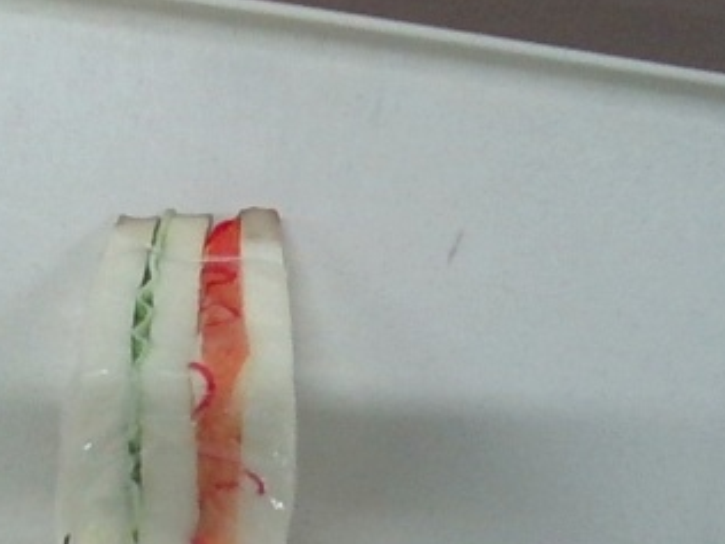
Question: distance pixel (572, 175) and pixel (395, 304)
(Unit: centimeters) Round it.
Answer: About 6 centimeters

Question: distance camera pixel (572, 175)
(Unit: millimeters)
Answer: About 273 millimeters

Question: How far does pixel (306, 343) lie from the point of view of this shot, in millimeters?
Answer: About 255 millimeters

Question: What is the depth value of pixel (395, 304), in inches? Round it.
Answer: About 10 inches

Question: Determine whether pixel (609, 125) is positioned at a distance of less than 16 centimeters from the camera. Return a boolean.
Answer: False

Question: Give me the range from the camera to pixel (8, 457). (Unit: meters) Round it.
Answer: About 0.24 meters

